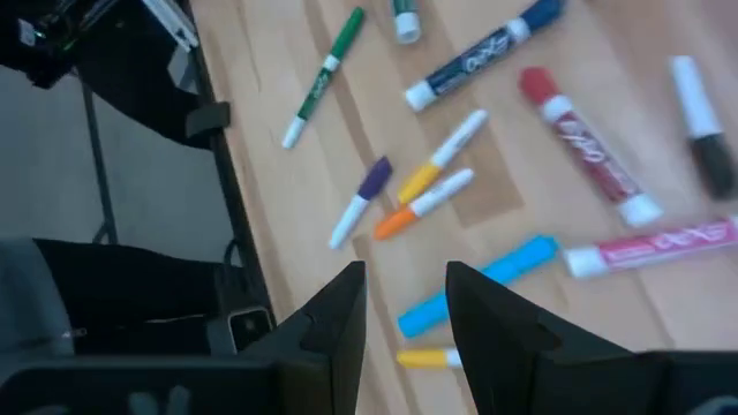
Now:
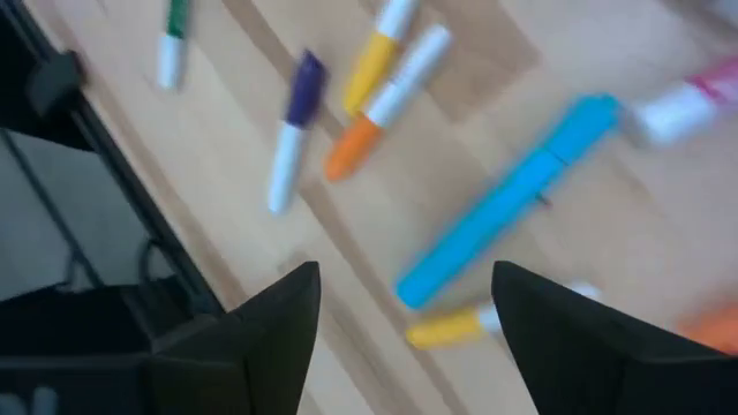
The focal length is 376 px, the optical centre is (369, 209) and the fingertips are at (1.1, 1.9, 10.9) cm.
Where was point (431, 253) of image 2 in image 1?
[428, 303]
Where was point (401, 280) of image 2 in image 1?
[403, 315]
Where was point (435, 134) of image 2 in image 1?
[450, 229]
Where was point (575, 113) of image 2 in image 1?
[531, 243]
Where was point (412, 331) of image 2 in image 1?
[401, 354]
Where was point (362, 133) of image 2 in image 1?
[405, 215]
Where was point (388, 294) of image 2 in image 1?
[392, 325]
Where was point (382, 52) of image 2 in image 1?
[430, 172]
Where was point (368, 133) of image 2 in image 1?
[409, 217]
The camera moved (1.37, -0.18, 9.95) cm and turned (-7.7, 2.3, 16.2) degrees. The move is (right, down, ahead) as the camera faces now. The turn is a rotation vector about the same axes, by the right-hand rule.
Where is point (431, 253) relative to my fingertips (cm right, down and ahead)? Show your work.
Match in image 1: (428, 303)
Lens distortion: small
Without the rotation = (428, 303) rotated by (7.7, -2.3, -16.2) degrees = (428, 234)
Parallax in y = 234 - 253 = -19 px
Pixels from centre = 234 - 209 = 25 px
Depth = (focal length * move down - pixels from centre * move ahead) / parallax = (376 * (-0.18) - 25 * 9.95) / (-19) = (-67.68 - 248.75) / (-19) = -316.43 / (-19) = 16.7 cm
Right of the camera = (x - centre x) * depth / focal length = (431 - 369) * 16.7 / 376 = 2.8 cm
Down from the camera = (y - centre y) * depth / focal length = (253 - 209) * 16.7 / 376 = 2.0 cm
Offset = (right, down, depth) - fingertips = (2.8, 2.0, 16.7) - (1.1, 1.9, 10.9) = (1.7, 0.1, 5.8) cm
Between the fingers? no
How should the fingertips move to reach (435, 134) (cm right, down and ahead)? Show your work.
Match in image 1: (450, 229)
Lens distortion: small
Without the rotation = (450, 229) rotated by (7.7, -2.3, -16.2) degrees = (430, 158)
Parallax in y = 158 - 134 = 24 px
Pixels from centre = 158 - 209 = -51 px
Depth = (focal length * move down - pixels from centre * move ahead) / parallax = (376 * (-0.18) - (-51) * 9.95) / 24 = (-67.68 - (-507.45)) / 24 = 439.77 / 24 = 18.3 cm
Right of the camera = (x - centre x) * depth / focal length = (435 - 369) * 18.3 / 376 = 3.2 cm
Down from the camera = (y - centre y) * depth / focal length = (134 - 209) * 18.3 / 376 = -3.7 cm
Offset = (right, down, depth) - fingertips = (3.2, -3.7, 18.3) - (1.1, 1.9, 10.9) = (2.1, -5.6, 7.4) cm
Between the fingers? no
